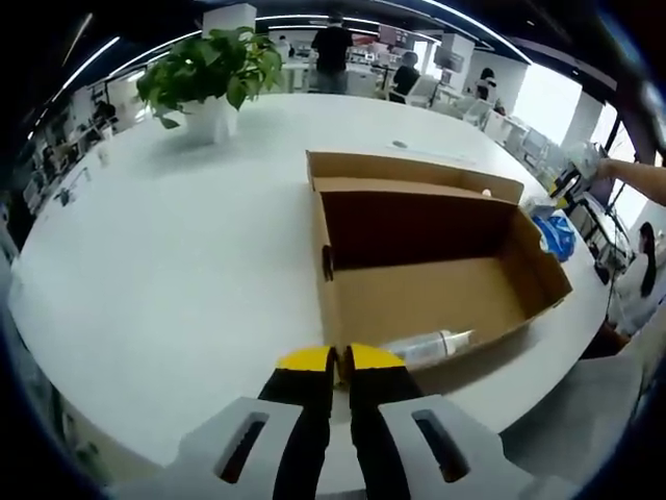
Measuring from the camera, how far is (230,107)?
39.5cm

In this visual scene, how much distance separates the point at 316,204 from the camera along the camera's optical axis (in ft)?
0.565

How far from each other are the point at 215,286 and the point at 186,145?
47.2cm

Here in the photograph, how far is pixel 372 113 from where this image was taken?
2.223 ft

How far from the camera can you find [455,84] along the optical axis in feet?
8.767

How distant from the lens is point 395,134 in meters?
0.551

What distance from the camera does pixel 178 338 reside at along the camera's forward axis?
16.6cm

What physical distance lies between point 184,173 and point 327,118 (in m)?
0.435

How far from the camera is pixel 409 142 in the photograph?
0.528m

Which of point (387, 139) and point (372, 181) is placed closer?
point (372, 181)

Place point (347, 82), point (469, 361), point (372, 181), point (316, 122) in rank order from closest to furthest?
1. point (469, 361)
2. point (372, 181)
3. point (316, 122)
4. point (347, 82)

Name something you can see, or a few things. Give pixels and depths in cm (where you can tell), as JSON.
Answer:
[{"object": "shoe box", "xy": [437, 297], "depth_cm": 23.2}, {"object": "clear bottle", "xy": [427, 345]}, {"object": "potted plant", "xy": [208, 78]}, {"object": "white worktop", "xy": [167, 271], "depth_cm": 21.0}]

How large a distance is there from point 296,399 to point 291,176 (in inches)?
13.54

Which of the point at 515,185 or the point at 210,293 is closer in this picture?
the point at 210,293

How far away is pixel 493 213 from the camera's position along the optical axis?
0.245 meters

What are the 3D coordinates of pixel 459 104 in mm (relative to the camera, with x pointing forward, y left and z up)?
(2239, -1637, 1986)

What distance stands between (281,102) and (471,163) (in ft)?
2.314

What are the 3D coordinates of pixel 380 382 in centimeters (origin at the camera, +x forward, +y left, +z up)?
(7.5, -1.6, -5.4)
